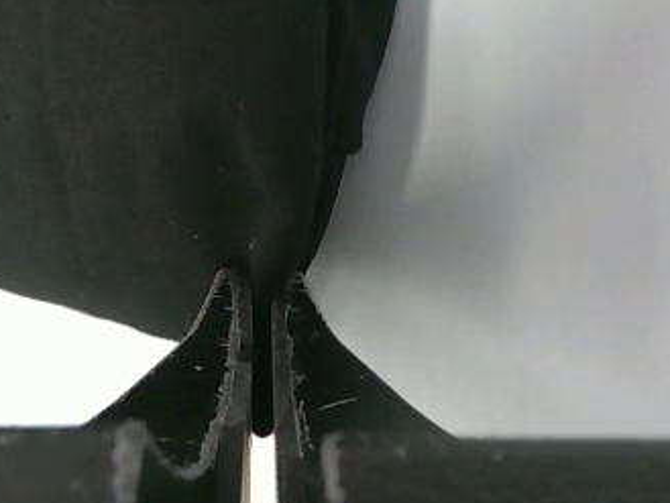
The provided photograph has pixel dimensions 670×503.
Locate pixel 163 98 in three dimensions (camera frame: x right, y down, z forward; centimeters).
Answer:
(-3.2, -2.9, 14.6)

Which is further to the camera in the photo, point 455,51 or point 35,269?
point 35,269

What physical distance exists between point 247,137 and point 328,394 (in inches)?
2.53

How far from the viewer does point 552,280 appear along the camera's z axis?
0.424 ft

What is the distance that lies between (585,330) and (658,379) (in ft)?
0.040

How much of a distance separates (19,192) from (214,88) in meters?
0.063

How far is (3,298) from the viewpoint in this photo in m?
0.213

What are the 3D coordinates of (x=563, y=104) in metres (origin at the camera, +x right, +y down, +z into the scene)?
(0.034, -0.022, 0.122)

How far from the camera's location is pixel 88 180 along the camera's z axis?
163 mm

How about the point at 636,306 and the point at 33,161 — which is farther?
the point at 33,161

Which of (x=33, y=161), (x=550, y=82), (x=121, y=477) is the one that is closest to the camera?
(x=121, y=477)

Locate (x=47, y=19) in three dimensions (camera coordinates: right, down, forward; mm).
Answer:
(-57, -46, 152)

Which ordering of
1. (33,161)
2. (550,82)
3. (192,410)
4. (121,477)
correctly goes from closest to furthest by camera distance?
(121,477)
(192,410)
(550,82)
(33,161)

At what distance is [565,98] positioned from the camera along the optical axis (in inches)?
4.77

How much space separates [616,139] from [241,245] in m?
0.069

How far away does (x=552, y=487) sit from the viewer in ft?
0.111

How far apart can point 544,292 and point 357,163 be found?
0.126 ft

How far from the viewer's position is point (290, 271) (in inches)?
5.78

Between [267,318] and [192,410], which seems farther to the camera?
[267,318]

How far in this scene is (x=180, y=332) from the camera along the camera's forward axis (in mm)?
170

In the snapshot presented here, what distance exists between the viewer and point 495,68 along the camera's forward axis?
12.6 cm

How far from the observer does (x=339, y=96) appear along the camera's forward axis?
0.443ft
